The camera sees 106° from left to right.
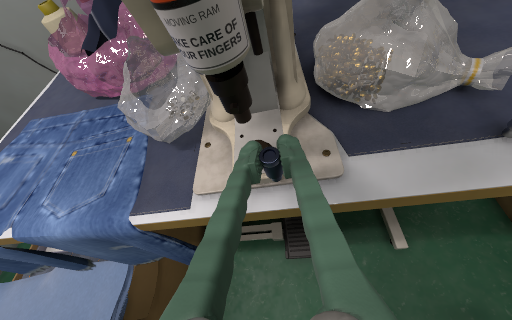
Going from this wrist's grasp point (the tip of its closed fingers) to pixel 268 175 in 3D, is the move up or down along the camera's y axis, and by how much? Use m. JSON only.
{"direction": "down", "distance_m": 0.021}

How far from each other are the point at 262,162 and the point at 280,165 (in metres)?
0.02

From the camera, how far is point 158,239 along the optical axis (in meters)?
0.28

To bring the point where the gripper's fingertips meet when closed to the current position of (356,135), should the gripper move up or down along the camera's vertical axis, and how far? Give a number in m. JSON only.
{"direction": "up", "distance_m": 0.023}

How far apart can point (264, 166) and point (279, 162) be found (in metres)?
0.01

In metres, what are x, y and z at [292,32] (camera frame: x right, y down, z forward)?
(0.039, -0.136, 0.209)

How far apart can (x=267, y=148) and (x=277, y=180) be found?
0.04 m

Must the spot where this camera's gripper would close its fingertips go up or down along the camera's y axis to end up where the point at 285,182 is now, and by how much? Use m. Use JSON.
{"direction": "down", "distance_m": 0.033}

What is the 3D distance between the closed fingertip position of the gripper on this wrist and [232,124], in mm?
120

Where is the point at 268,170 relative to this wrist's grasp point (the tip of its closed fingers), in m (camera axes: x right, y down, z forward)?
(-0.003, 0.016, -0.013)

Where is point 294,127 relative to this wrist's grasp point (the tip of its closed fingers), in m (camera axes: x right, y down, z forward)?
(0.040, -0.037, 0.094)

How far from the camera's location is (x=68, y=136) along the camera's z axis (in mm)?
387

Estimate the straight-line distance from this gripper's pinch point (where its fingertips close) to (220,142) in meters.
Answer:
0.13

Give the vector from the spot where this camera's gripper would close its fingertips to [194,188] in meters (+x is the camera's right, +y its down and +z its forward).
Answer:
(-0.092, 0.044, 0.079)

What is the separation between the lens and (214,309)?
0.06 meters

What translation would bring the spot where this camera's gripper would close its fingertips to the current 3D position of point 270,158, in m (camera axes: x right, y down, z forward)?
(-0.001, 0.006, -0.018)

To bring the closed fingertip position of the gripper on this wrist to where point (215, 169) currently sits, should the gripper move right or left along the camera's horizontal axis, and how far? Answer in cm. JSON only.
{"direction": "left", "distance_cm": 6.7}

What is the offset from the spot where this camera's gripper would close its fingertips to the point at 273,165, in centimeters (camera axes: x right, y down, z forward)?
(0.1, 1.2, -1.9)

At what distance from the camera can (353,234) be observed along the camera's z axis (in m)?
0.86

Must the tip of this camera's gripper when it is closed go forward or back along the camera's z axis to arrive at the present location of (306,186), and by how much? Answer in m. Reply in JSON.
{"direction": "back", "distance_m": 0.073}
